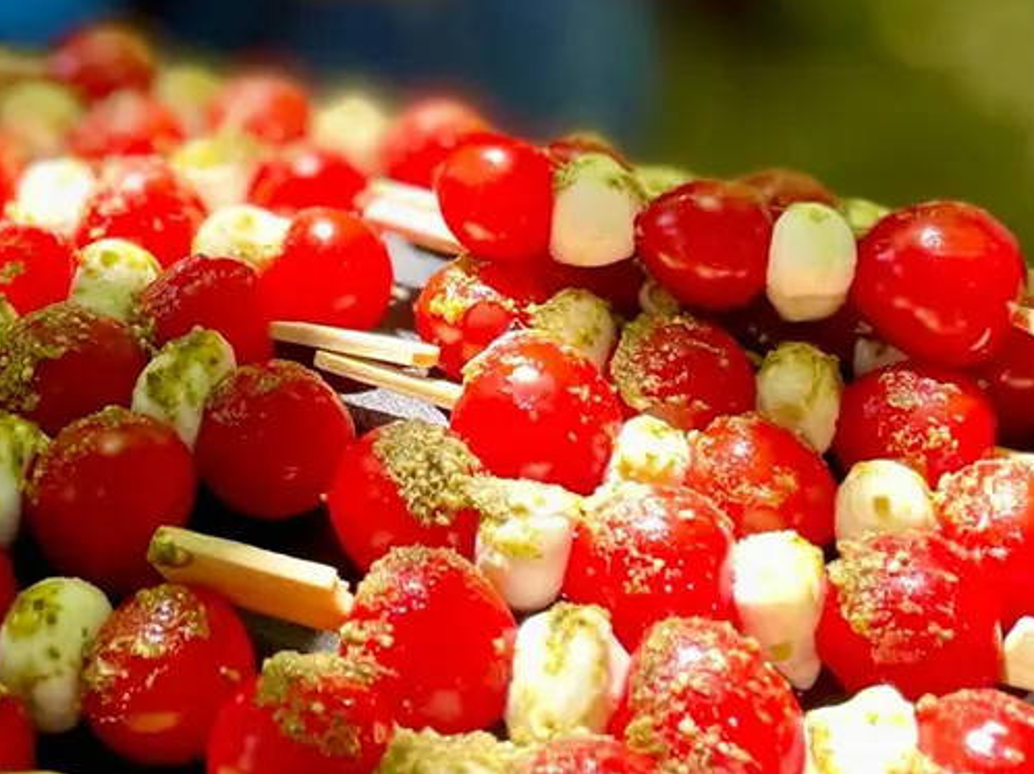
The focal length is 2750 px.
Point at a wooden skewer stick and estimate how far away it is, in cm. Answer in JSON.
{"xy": [254, 577], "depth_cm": 36.5}
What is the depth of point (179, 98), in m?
0.506
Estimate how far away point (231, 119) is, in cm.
49.1
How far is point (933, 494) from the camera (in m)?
0.379
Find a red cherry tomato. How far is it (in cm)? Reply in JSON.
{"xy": [715, 723], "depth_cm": 33.8}
